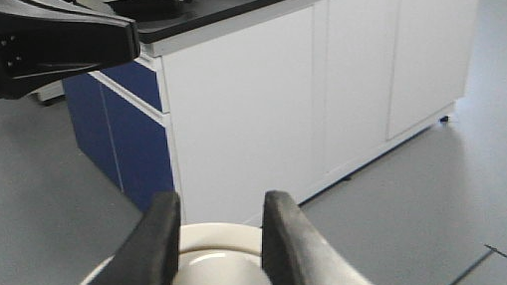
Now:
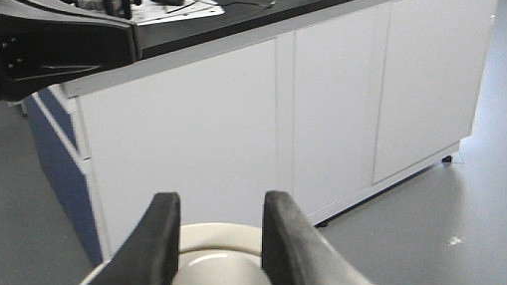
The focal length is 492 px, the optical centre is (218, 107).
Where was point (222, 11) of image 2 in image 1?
out of view
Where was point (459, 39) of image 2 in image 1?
[455, 7]
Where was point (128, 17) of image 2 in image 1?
out of view
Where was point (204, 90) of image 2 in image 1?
[257, 52]
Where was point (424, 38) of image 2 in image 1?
[428, 6]
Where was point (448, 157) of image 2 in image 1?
[445, 117]
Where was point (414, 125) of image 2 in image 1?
[418, 86]
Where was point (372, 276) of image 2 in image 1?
[396, 217]
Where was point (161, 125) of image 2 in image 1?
[223, 84]
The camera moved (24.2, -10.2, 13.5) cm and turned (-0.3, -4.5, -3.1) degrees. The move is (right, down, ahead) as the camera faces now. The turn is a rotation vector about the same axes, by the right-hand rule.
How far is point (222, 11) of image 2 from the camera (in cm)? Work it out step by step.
Match in image 1: out of view, so can't triangulate
Depth: about 118.0 cm
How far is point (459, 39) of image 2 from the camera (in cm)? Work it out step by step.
Match in image 1: (455, 7)
Lens distortion: small
With the camera's turn undone = (455, 7) rotated by (0.3, 4.5, 3.1) degrees = (510, 15)
Disparity in x = 510 - 459 = 51 px
Pixels from centre = 510 - 218 = 292 px
Depth = (focal length * move right - pixels from centre * move ahead) / disparity = (492 * 24.2 - 292 * 13.5) / 51 = (11906.4 - 3942) / 51 = 7964.4 / 51 = 156.2 cm
